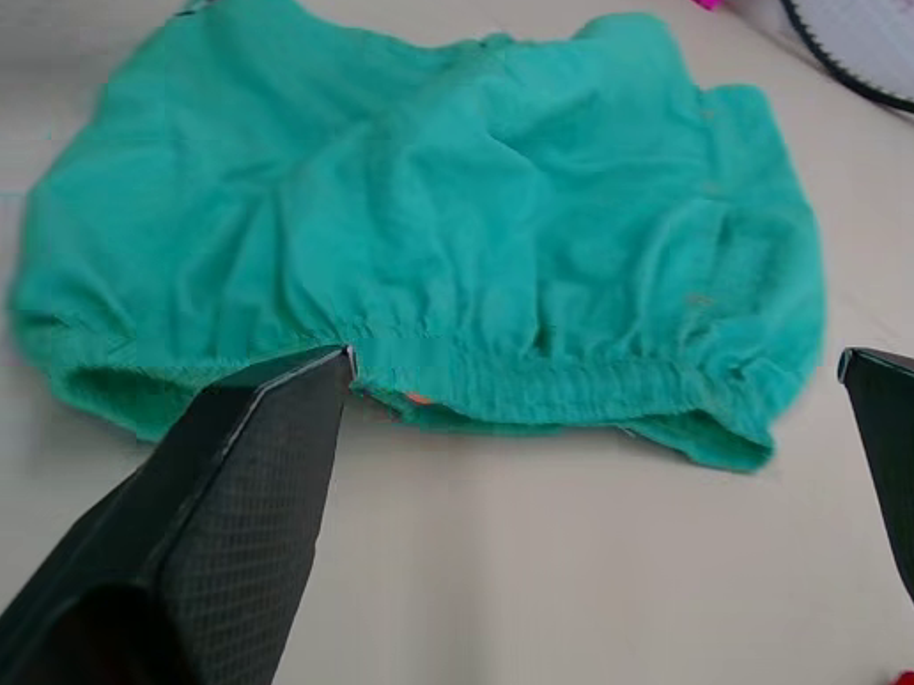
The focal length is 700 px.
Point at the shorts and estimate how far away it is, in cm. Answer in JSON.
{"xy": [440, 232], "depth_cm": 23.5}
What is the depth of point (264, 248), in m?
0.212
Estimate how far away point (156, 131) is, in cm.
25.2
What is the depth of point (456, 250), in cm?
23.6
